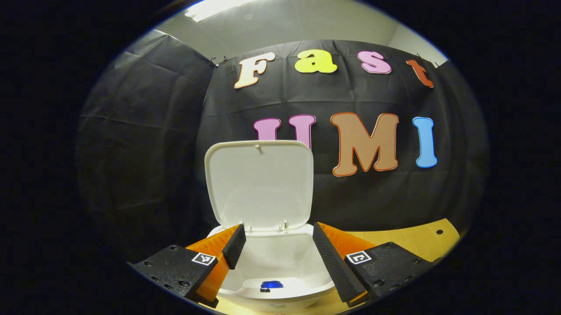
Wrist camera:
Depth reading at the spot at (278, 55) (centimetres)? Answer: 61.4cm.
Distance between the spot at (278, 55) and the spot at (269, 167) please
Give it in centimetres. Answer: 81.6cm.
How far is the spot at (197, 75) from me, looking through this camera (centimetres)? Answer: 60.4cm.
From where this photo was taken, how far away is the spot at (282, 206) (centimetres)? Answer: 25.6cm.
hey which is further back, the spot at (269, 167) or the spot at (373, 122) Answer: The spot at (373, 122).
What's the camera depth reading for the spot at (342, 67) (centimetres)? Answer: 49.9cm.
